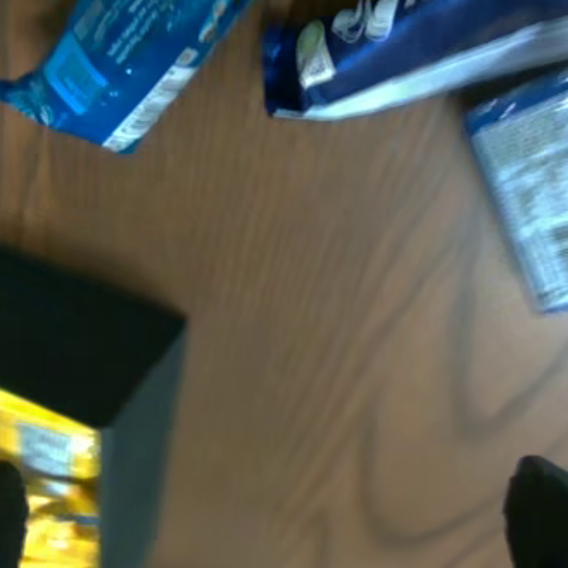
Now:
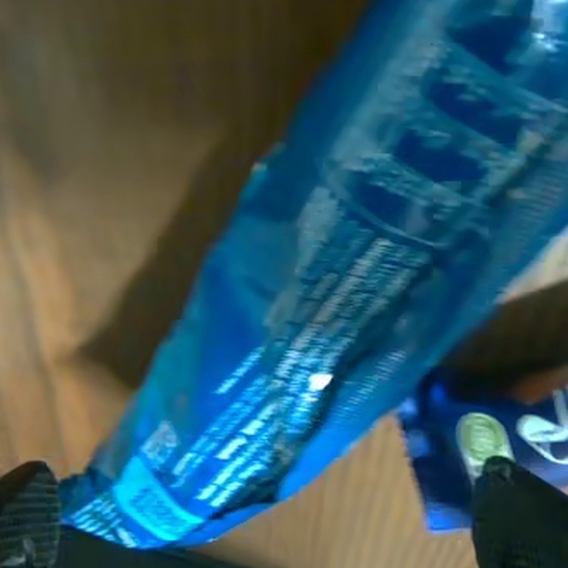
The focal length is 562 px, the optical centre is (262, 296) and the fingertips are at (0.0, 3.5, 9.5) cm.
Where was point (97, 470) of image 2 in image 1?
[34, 66]
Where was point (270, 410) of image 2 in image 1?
out of view
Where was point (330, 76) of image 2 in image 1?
out of view
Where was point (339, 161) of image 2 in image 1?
out of view
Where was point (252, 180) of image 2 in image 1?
out of view
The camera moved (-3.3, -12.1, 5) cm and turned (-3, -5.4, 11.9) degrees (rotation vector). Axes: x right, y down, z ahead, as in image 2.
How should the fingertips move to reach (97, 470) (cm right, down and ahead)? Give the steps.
Match in image 1: (34, 66)
Lens distortion: small
With the camera's turn undone = (34, 66) rotated by (3, 5.4, -11.9) degrees = (45, 87)
Parallax in y = 87 - 470 = -383 px
Pixels from centre = 87 - 296 = -209 px
Depth = (focal length · move down - pixels from centre · move ahead) / parallax = (562 · (-12.1) - (-209) · 5) / (-383) = (-6800.2 - (-1045)) / (-383) = -5755.2 / (-383) = 15.0 cm
Right of the camera = (x - centre x) · depth / focal length = (97 - 262) · 15.0 / 562 = -4.4 cm
Down from the camera = (y - centre y) · depth / focal length = (470 - 296) · 15.0 / 562 = 4.6 cm
From the fingertips = (right, down, depth) - fingertips = (-4.4, 4.6, 15.0) - (0.0, 3.5, 9.5) = (-4.4, 1.1, 5.5) cm
If I closed now, would that point be between the fingertips? no
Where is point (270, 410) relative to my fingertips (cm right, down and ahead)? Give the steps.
Match in image 1: out of view, so can't triangulate
Depth ≈ 10.8 cm
Right of the camera = (x - centre x) · depth / focal length = (270 - 262) · 10.8 / 562 = 0.2 cm
Down from the camera = (y - centre y) · depth / focal length = (410 - 296) · 10.8 / 562 = 2.2 cm
From the fingertips = (right, down, depth) - fingertips = (0.2, 2.2, 10.8) - (0.0, 3.5, 9.5) = (0.2, -1.3, 1.3) cm
If I closed now, would that point be between the fingertips? no
